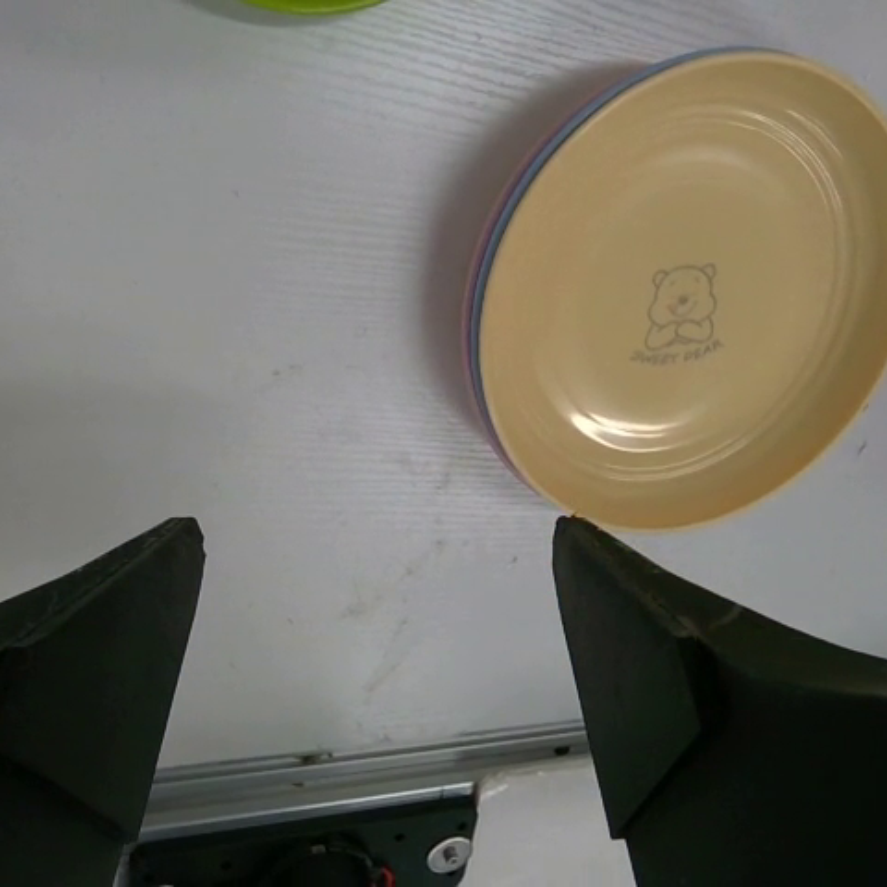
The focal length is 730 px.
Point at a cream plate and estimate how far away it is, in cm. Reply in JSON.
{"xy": [701, 279], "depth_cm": 32.0}
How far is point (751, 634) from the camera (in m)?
0.083
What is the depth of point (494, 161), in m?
0.289
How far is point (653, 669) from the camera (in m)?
0.091
